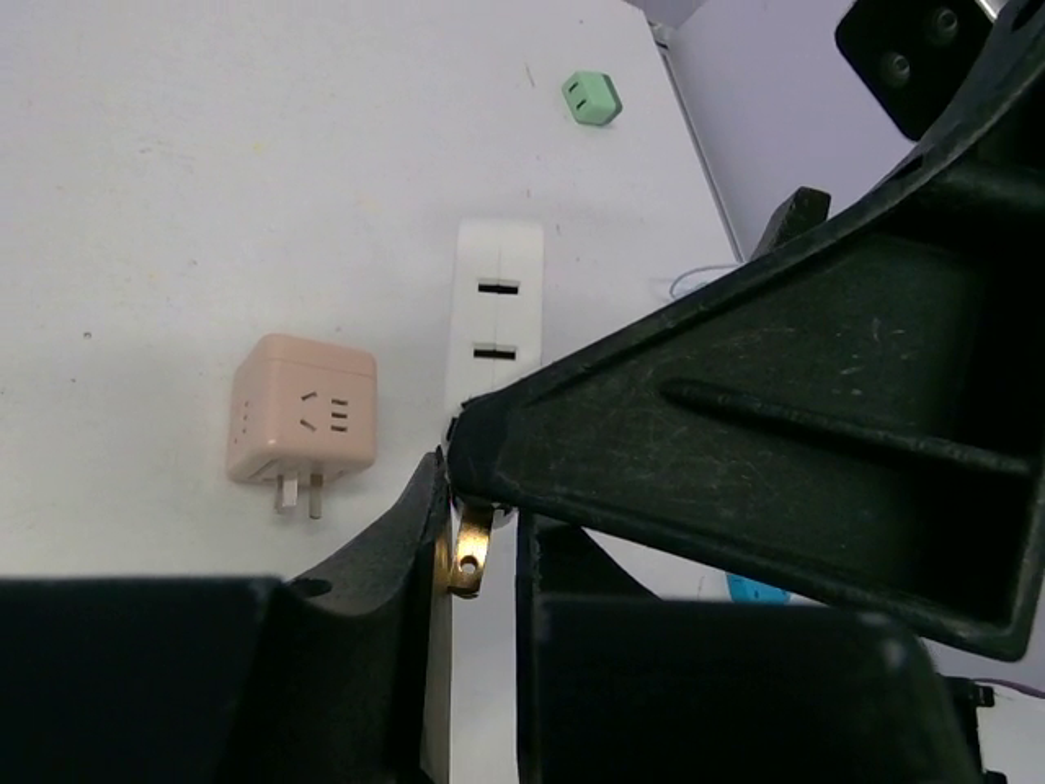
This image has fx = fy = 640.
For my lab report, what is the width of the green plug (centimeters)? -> 4.6 centimeters.
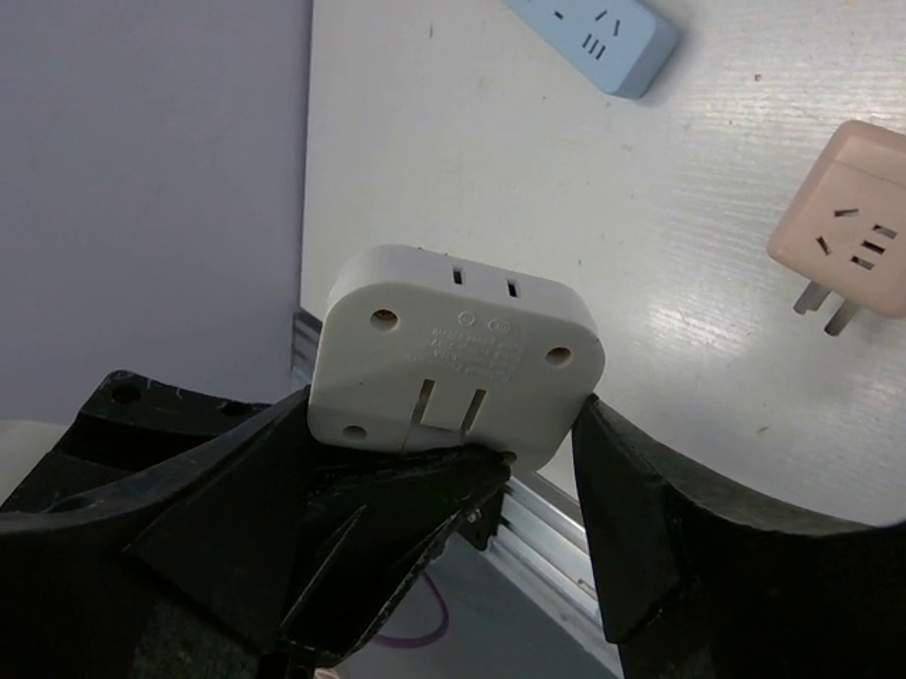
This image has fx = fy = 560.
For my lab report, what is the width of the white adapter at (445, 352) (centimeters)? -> 6.5 centimeters.
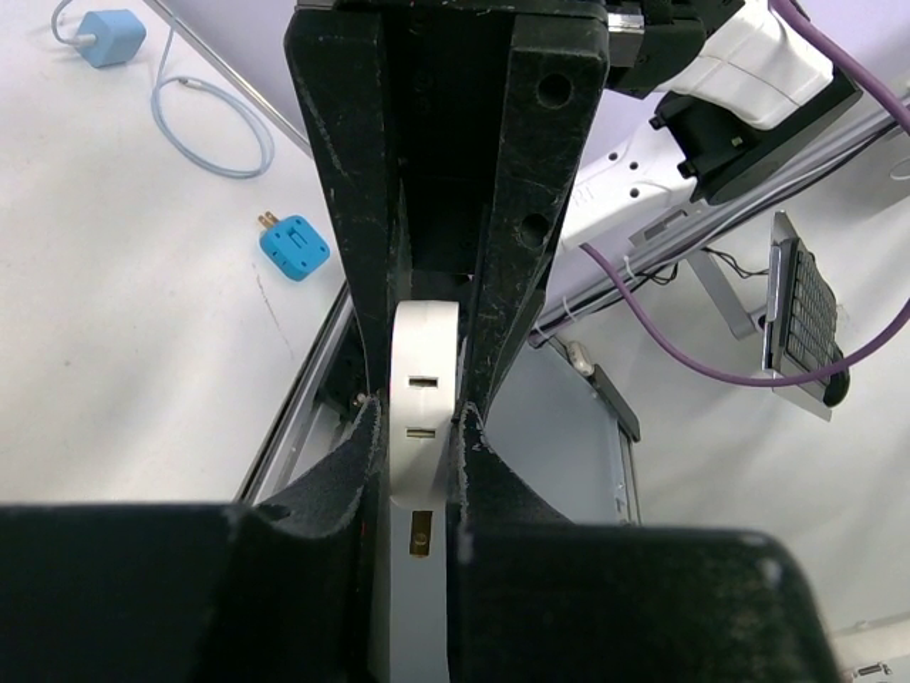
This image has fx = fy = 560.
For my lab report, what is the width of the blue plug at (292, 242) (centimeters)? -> 7.8 centimeters.
